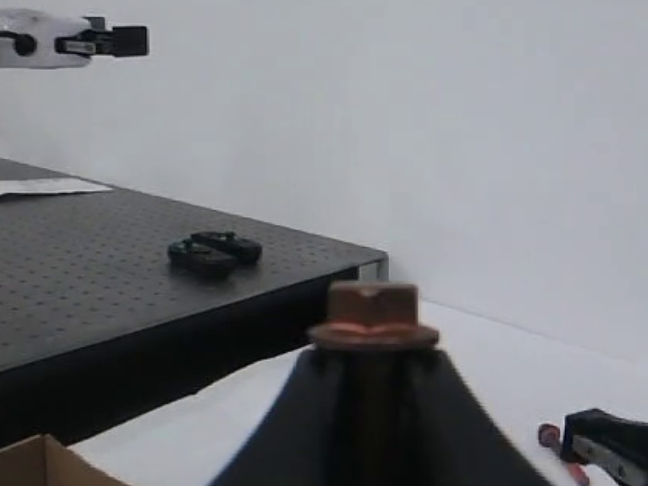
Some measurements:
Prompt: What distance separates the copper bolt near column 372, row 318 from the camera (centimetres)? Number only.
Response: 11.3

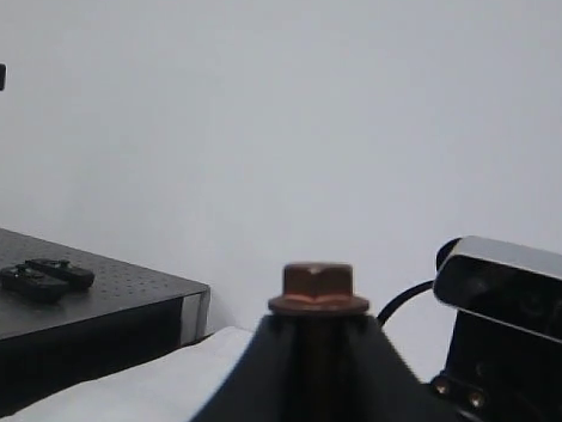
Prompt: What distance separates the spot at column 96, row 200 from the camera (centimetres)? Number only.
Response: 98.9

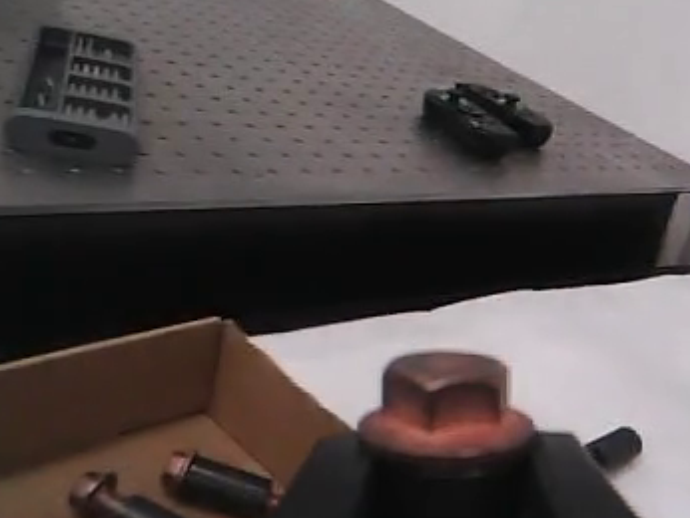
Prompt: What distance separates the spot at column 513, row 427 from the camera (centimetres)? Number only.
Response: 11.0

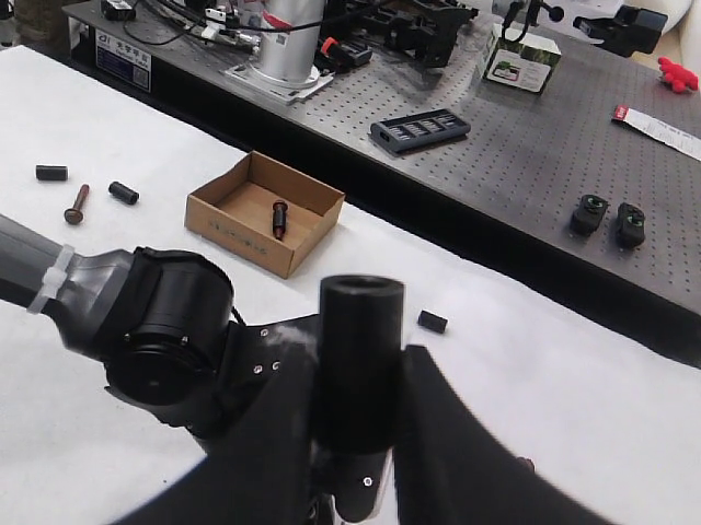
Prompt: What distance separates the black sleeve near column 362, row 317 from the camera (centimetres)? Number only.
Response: 11.0

